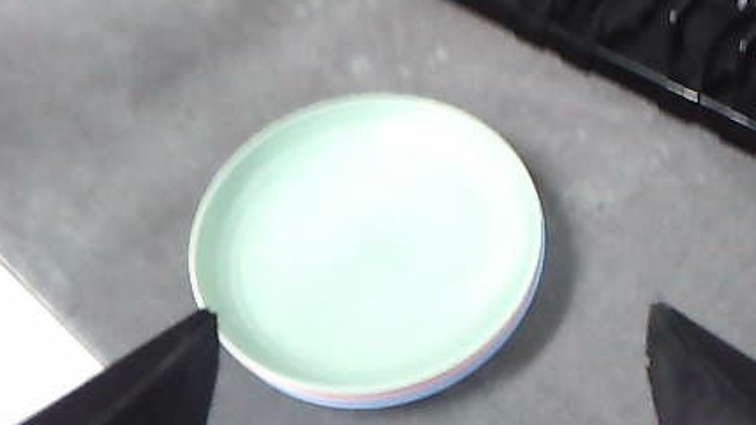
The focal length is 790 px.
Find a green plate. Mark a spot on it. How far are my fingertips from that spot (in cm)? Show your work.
Where the fingertips would meet: pixel (438, 333), depth ~ 12.3 cm
Green plate: pixel (369, 233), depth ~ 49.1 cm
Ahead = object depth - fingertip depth = 49.1 - 12.3 = 36.8 cm
Right of the fingertips ~ -4.0 cm
Down from the fingertips ~ 2.7 cm
Total distance = sqrt(ahead**2 + right**2 + down**2) = sqrt(36.8**2 + (-4.0)**2 + 2.7**2) = 37.1 cm
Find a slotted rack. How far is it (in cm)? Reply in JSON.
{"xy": [753, 60], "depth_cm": 46.9}
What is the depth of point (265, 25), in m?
0.630
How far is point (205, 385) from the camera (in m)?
0.117
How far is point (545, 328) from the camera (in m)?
0.447
